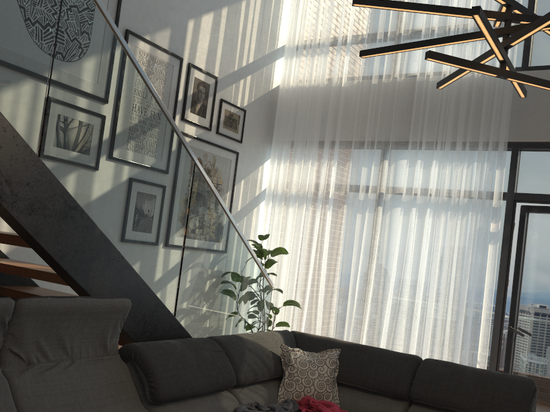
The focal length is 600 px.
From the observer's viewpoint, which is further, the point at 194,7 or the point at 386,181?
the point at 386,181

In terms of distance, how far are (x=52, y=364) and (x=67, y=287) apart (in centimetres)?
176

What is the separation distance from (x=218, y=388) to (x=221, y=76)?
3.26 meters

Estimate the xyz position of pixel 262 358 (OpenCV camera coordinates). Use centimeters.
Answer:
(-8, 91, 355)

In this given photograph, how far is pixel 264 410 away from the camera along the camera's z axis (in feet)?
10.6

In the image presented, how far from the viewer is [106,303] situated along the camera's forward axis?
2.71 m

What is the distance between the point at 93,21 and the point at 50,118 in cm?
53

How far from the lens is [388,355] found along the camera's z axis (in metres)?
3.73

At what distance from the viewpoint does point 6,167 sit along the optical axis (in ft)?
7.91

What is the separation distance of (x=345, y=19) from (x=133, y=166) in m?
3.60

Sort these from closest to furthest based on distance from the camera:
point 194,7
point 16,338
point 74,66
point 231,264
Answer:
1. point 16,338
2. point 74,66
3. point 231,264
4. point 194,7

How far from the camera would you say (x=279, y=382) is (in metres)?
3.70

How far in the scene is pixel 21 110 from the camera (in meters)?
2.51

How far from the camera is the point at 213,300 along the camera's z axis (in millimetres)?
3724

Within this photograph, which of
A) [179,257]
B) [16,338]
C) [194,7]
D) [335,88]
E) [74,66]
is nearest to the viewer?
[16,338]

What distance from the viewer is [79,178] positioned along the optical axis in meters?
2.79

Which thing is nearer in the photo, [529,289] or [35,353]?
[35,353]

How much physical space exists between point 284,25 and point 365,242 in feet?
8.31

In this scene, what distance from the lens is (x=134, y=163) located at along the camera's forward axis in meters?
3.08

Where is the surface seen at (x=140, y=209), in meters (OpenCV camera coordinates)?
(-0.71, 0.02, 3.14)

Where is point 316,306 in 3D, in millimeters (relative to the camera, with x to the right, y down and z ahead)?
(407, 983, 5813)

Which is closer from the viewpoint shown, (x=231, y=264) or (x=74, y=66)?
(x=74, y=66)

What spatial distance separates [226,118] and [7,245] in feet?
8.15
